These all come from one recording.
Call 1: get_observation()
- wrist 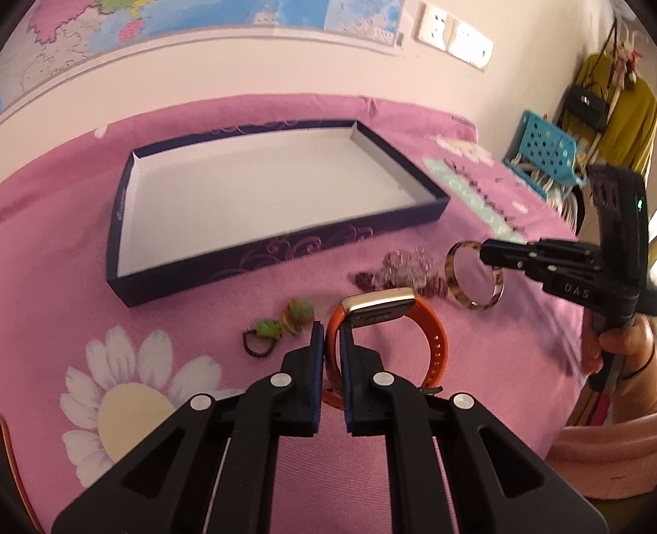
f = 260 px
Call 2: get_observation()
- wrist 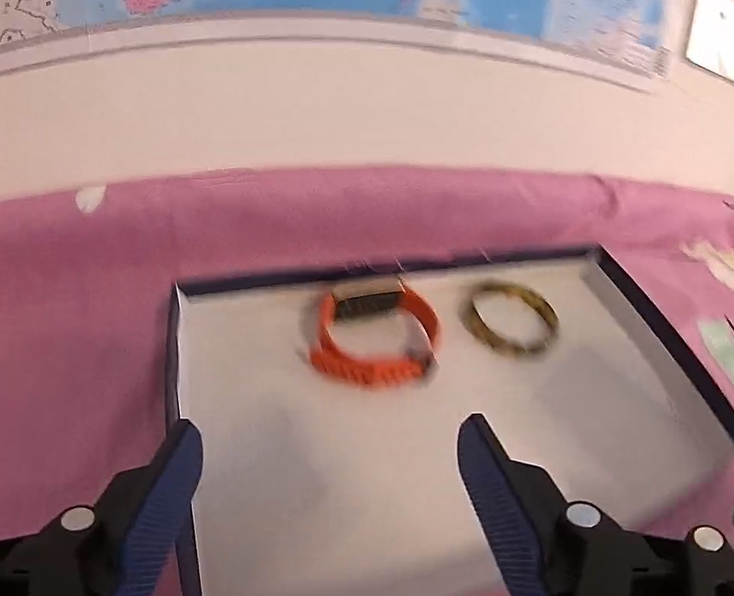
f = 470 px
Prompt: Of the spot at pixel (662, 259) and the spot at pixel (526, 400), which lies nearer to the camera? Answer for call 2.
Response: spot at pixel (526, 400)

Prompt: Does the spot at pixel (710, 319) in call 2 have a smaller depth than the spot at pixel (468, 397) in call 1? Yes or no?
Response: no

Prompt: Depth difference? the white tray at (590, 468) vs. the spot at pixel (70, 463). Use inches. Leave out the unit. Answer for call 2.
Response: 1.4

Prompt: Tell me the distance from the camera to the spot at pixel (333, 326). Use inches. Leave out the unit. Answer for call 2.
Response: 10.4

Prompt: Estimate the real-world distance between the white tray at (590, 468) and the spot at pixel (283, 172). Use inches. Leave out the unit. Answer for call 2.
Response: 10.6

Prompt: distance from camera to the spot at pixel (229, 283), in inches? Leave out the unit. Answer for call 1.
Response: 6.6

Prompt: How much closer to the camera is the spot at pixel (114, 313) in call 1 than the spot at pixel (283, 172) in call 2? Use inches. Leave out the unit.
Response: 7.2

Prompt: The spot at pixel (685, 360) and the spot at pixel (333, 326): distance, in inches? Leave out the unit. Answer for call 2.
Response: 9.0

